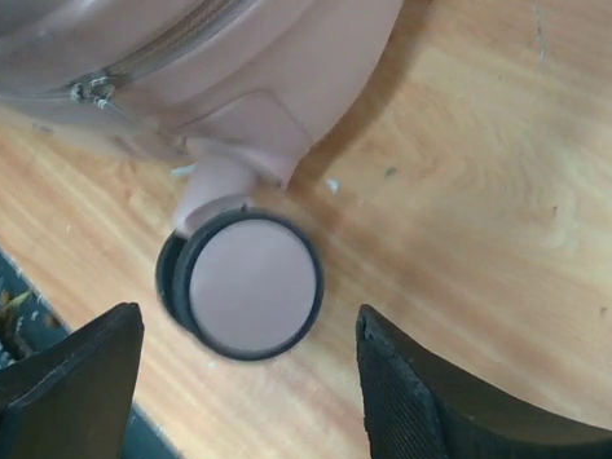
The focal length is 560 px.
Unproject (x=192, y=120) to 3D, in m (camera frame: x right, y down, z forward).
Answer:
(-0.035, -0.033, 0.170)

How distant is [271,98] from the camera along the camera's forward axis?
0.182 m

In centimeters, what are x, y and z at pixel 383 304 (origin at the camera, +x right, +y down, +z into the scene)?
(3.1, 3.1, 22.8)

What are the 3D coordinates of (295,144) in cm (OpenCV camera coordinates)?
(-0.4, -3.2, 21.0)

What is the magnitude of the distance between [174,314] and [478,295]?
114mm

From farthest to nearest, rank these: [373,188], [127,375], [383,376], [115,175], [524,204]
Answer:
[115,175] > [373,188] > [524,204] > [127,375] > [383,376]

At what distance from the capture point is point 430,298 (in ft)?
0.729

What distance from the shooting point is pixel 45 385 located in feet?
0.279

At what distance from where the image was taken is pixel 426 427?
7.8 centimetres

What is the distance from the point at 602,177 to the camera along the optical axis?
212 mm

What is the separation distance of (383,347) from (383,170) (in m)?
0.142

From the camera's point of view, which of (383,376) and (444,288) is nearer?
(383,376)

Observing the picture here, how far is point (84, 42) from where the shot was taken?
0.123 meters

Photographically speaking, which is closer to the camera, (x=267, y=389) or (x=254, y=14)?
(x=254, y=14)

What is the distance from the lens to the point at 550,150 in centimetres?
22.0

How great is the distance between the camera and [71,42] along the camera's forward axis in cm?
12.2

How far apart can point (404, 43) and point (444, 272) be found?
0.343ft

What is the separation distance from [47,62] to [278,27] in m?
0.061

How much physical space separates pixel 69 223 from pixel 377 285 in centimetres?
17.5

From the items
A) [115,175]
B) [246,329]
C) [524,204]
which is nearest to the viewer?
[246,329]

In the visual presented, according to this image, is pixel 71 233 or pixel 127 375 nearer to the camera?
pixel 127 375

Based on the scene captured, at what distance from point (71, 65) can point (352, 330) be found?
0.149 meters

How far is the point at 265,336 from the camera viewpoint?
0.194 meters
